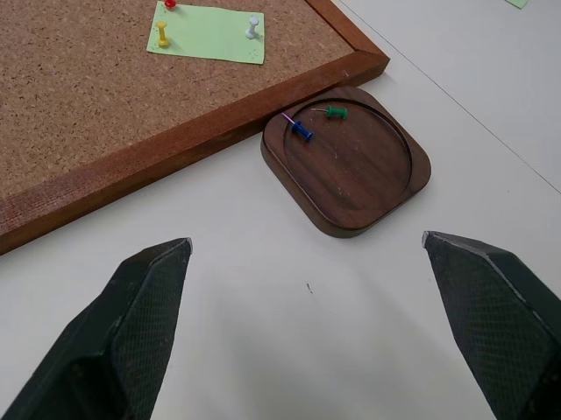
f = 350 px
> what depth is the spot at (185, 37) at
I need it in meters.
0.226 m
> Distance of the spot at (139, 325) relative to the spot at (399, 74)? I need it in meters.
0.263 m
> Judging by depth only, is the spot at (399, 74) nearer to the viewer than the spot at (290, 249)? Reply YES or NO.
NO
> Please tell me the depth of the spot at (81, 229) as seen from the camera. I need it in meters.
0.173 m
